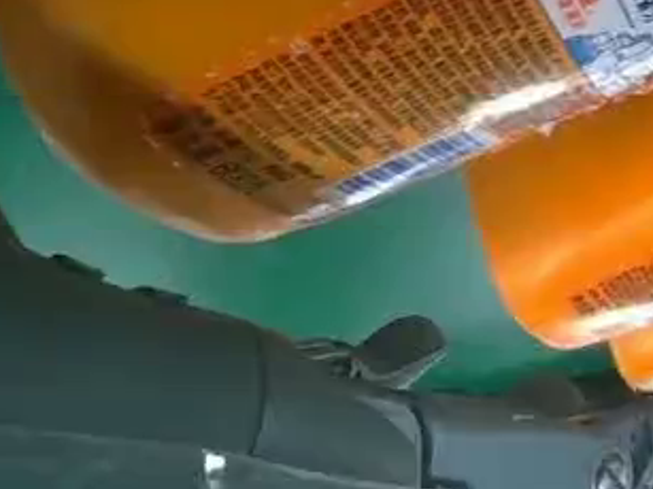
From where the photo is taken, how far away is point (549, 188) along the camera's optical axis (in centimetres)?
24.3

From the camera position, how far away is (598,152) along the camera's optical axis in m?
0.235

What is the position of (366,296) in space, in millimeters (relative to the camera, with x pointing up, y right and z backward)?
(-24, 21, -447)

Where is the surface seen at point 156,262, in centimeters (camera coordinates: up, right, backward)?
(-0.6, -6.3, -38.3)

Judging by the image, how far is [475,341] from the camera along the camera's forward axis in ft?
1.816

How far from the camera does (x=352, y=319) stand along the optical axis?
0.476m

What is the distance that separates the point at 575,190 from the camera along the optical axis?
23.9cm

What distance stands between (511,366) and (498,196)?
40.1 centimetres

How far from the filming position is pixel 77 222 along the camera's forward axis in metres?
0.337

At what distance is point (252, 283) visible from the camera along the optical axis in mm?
411

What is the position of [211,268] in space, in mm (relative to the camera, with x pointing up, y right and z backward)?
(-9, -43, -393)

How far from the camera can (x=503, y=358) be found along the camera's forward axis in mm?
604

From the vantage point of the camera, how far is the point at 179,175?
176 millimetres
